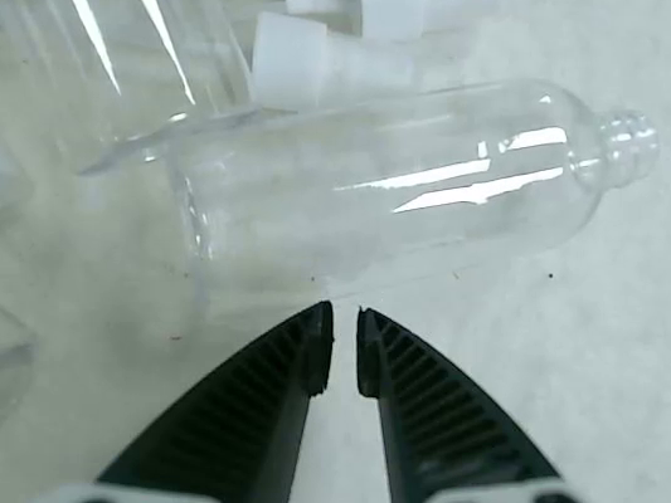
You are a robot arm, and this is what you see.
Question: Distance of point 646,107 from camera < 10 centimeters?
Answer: No

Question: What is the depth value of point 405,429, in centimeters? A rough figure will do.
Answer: 10 centimeters

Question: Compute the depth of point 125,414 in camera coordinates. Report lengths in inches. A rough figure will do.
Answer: 6 inches

